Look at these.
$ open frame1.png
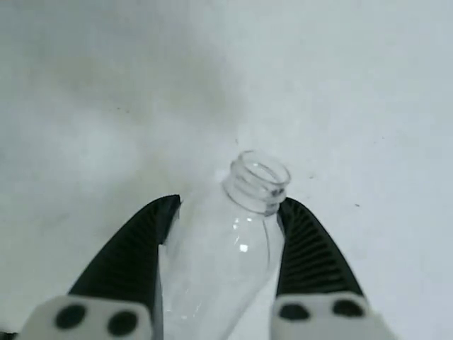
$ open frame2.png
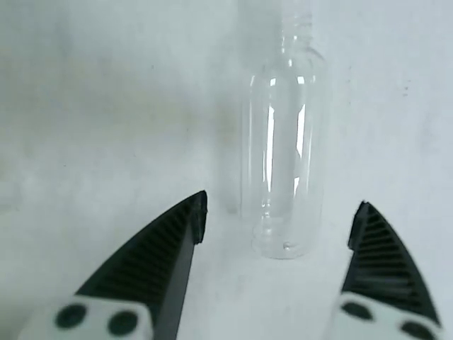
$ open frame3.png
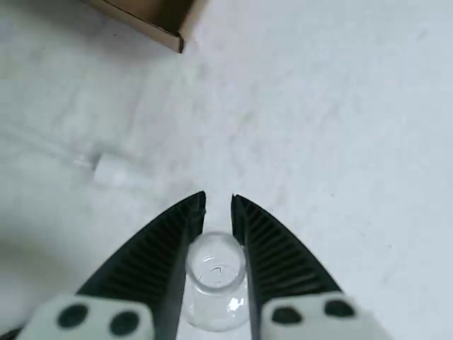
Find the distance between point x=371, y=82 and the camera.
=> Approximately 267 mm.
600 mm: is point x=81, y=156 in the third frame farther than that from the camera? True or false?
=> False.
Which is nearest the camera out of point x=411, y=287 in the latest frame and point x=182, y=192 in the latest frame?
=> Point x=182, y=192 in the latest frame.
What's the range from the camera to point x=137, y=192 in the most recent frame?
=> Approximately 247 mm.
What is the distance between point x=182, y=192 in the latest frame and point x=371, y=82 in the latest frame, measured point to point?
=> Approximately 181 mm.
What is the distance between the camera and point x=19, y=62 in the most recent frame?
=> Approximately 222 mm.
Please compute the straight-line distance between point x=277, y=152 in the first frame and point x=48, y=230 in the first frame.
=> Approximately 136 mm.
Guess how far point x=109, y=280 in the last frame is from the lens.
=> Approximately 88 mm.
